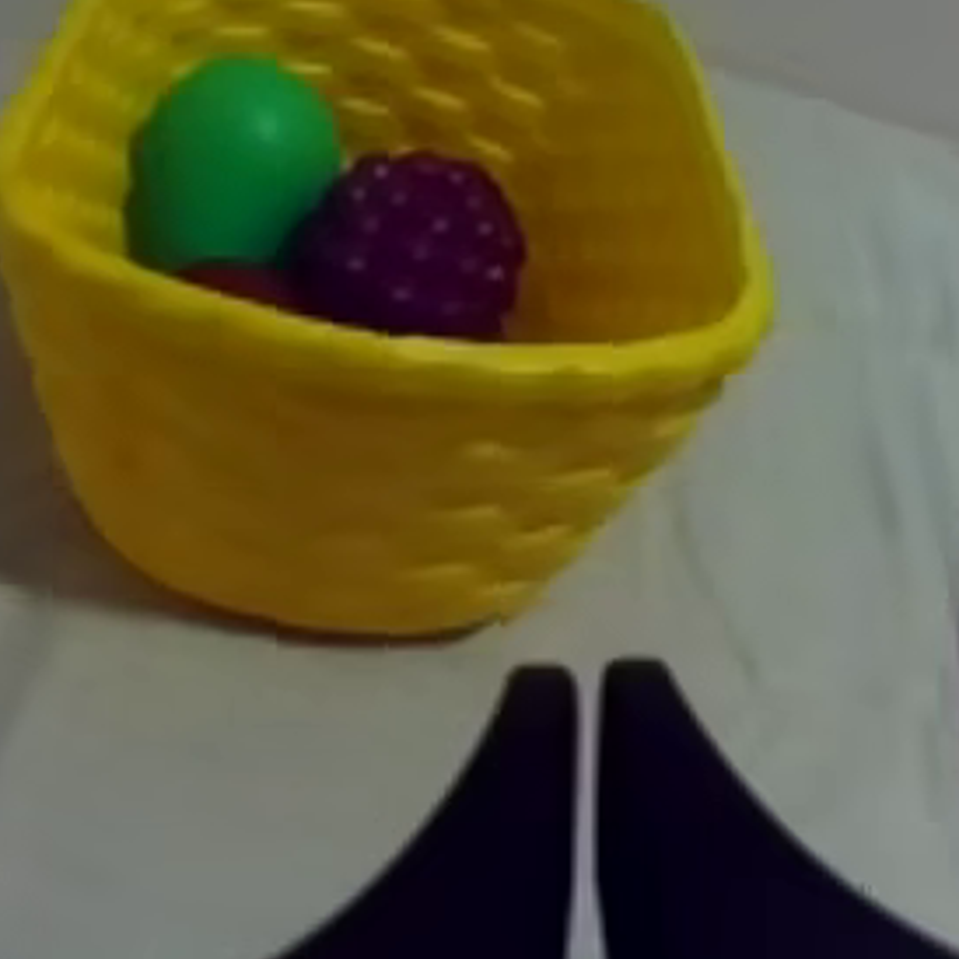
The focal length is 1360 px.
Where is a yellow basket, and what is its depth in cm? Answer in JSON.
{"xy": [355, 481], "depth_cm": 27.6}
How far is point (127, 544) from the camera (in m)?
0.31
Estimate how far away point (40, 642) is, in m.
0.31
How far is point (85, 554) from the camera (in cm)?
33.7
